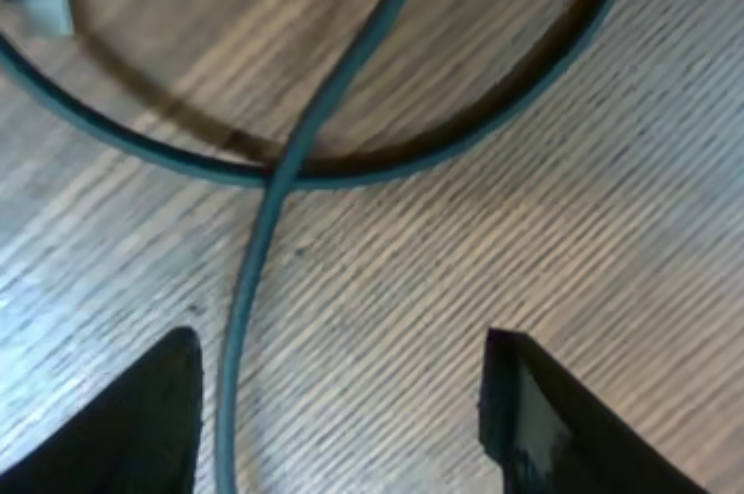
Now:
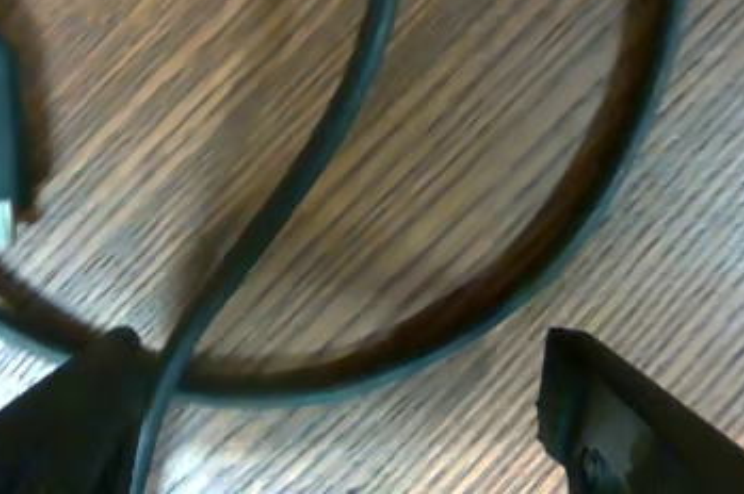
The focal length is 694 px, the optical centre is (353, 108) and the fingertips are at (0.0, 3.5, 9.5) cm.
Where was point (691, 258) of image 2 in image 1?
[591, 69]
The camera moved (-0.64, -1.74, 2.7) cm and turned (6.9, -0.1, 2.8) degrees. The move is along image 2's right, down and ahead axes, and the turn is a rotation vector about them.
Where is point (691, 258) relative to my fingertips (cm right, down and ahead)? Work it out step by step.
Match in image 1: (591, 69)
Lens distortion: small
Without the rotation = (591, 69) rotated by (-6.9, 0.1, -2.8) degrees = (592, 141)
Disparity in y = 141 − 258 = -117 px
Pixels from centre = 141 − 108 = 33 px
Depth = (focal length × move down − pixels from centre × move ahead) / disparity = (694 × (-1.74) − 33 × 2.7) / (-117) = (-1207.56 − 89.1) / (-117) = -1296.66 / (-117) = 11.1 cm
Right of the camera = (x − centre x) × depth / focal length = (691 − 353) × 11.1 / 694 = 5.4 cm
Down from the camera = (y − centre y) × depth / focal length = (258 − 108) × 11.1 / 694 = 2.4 cm
Offset = (right, down, depth) − fingertips = (5.4, 2.4, 11.1) − (0.0, 3.5, 9.5) = (5.4, -1.1, 1.6) cm
Between the fingers? no
